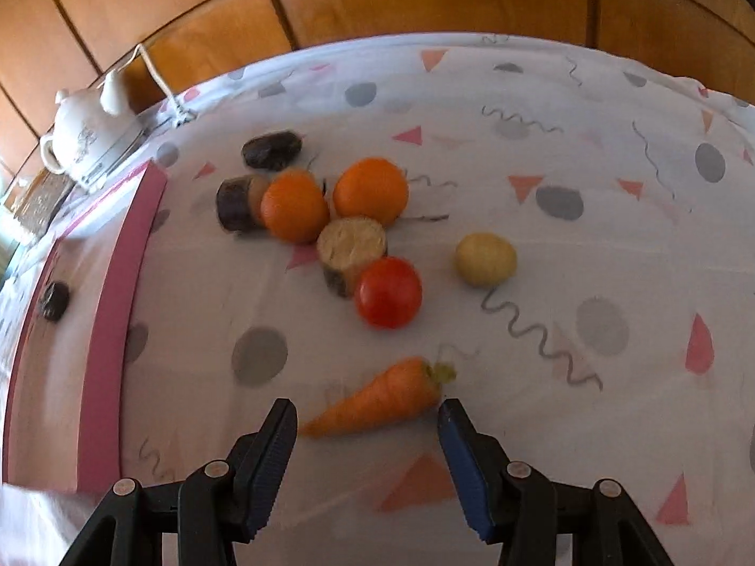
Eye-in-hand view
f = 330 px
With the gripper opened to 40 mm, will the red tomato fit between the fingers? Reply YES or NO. YES
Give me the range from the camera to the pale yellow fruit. 134 mm
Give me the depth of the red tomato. 132 mm
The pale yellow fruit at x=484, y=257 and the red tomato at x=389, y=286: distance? 44 mm
